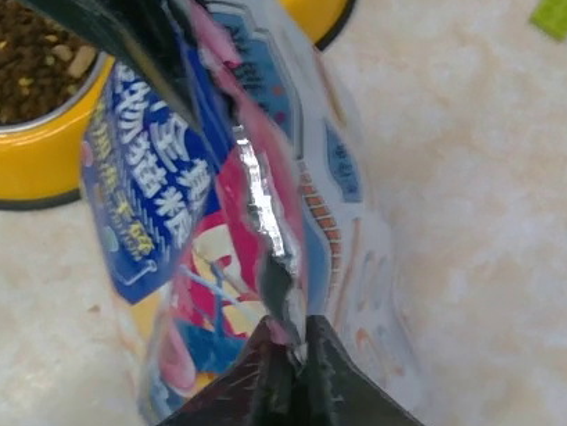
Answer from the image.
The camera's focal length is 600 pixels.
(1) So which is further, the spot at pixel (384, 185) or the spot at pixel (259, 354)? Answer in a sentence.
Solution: Seen from the camera, of the spot at pixel (384, 185) and the spot at pixel (259, 354) the further one is the spot at pixel (384, 185).
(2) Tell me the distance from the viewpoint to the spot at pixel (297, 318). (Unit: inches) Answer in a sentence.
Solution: The range from the camera to the spot at pixel (297, 318) is 5.2 inches.
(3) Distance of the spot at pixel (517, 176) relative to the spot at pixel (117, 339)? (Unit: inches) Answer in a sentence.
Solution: The distance separating the spot at pixel (117, 339) and the spot at pixel (517, 176) is roughly 12.5 inches.
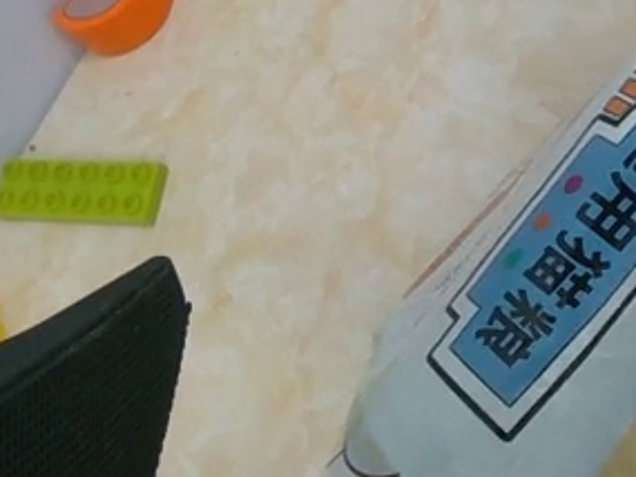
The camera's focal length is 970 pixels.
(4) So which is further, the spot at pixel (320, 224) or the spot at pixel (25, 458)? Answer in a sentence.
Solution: Seen from the camera, of the spot at pixel (320, 224) and the spot at pixel (25, 458) the further one is the spot at pixel (320, 224).
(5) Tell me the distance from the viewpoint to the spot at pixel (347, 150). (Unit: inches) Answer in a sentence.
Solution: The range from the camera to the spot at pixel (347, 150) is 18.7 inches.
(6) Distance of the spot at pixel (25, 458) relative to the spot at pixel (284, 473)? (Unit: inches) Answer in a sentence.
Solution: The distance separating the spot at pixel (284, 473) and the spot at pixel (25, 458) is roughly 13.6 inches.
